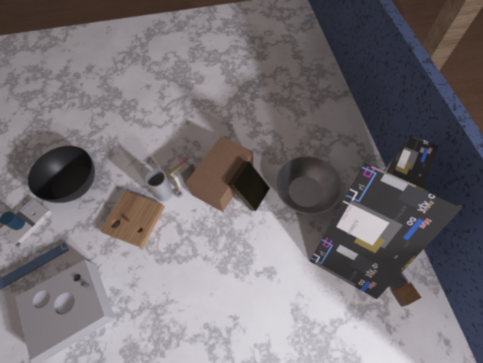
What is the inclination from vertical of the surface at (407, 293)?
~89 deg.
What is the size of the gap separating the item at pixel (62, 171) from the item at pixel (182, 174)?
~14.3 cm.
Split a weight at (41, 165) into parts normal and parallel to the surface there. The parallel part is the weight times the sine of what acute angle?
~76 deg.
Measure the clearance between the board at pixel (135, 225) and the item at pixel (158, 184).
~0.8 cm.
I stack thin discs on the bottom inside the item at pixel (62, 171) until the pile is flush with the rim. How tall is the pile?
~4.4 cm.
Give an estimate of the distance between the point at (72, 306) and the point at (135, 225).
~16.0 cm.
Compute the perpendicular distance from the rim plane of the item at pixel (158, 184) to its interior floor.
~6.2 cm.
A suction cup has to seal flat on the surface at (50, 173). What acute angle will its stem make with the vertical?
~56 deg.
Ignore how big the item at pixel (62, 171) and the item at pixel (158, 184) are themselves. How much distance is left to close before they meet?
~11.6 cm.
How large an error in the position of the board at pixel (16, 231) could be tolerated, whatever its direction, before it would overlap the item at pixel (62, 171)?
~1.7 cm.
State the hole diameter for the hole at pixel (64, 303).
~3.2 cm.
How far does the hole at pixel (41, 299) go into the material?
~0.7 cm.
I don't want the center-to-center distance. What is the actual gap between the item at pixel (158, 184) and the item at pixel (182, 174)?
~0.5 cm.
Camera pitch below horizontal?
~62 deg.
